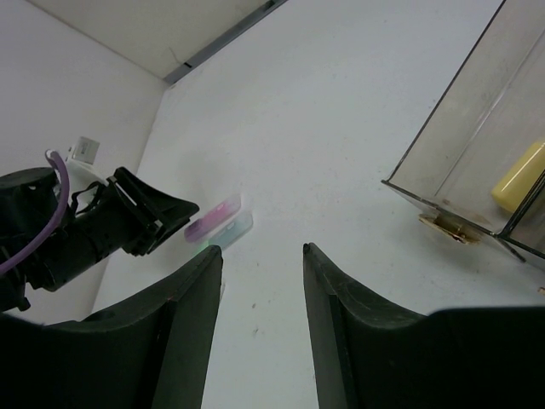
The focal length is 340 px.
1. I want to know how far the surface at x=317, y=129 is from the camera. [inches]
15.4
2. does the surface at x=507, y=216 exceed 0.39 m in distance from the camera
no
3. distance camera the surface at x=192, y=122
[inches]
26.8
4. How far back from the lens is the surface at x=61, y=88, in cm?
73.6
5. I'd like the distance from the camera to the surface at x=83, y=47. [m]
0.772
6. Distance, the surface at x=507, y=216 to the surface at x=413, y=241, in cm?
6.6
